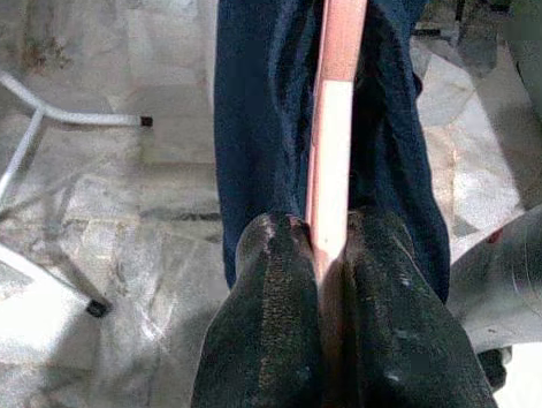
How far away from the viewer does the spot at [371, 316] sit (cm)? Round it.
About 6 centimeters
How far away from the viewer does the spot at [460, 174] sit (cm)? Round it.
About 104 centimeters
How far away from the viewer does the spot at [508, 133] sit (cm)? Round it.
About 112 centimeters
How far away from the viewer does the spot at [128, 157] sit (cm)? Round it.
About 109 centimeters
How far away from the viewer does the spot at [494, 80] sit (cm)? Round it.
About 125 centimeters
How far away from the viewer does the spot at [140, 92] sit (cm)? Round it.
About 123 centimeters
